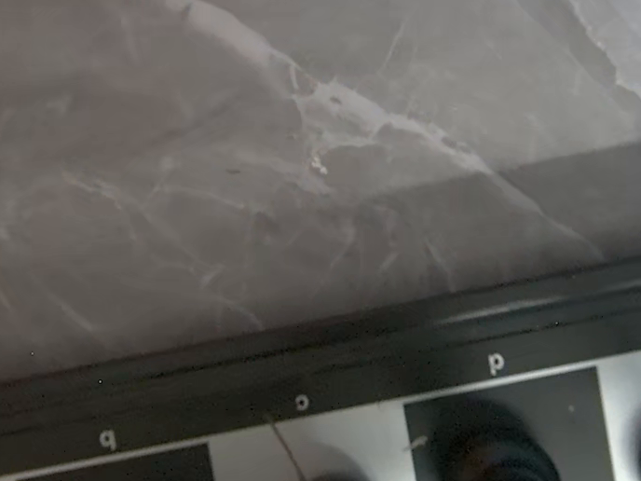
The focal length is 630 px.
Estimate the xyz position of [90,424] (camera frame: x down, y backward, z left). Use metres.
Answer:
(0.031, -0.115, 0.041)

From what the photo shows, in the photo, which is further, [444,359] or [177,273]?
[177,273]

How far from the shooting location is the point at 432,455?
0.113 metres

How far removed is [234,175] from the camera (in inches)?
5.19

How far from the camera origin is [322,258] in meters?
0.132

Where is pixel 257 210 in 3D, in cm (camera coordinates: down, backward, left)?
(-0.6, -13.2, 1.3)

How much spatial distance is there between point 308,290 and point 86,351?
4.8 cm

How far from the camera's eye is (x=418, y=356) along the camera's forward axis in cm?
11.2

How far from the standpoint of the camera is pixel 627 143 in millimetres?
129

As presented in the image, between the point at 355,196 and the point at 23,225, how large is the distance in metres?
0.070

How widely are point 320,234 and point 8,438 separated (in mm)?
68

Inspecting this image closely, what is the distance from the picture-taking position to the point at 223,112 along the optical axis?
5.16 inches

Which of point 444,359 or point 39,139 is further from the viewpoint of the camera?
point 39,139

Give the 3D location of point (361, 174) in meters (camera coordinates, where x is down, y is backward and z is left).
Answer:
(-0.013, -0.131, -0.009)

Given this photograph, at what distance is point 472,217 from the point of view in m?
0.131

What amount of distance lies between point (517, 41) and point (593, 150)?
0.027 meters

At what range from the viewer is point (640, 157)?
0.129 m

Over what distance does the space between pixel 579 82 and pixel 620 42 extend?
11 mm

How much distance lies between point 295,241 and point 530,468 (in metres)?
0.060

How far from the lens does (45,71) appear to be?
13.2cm
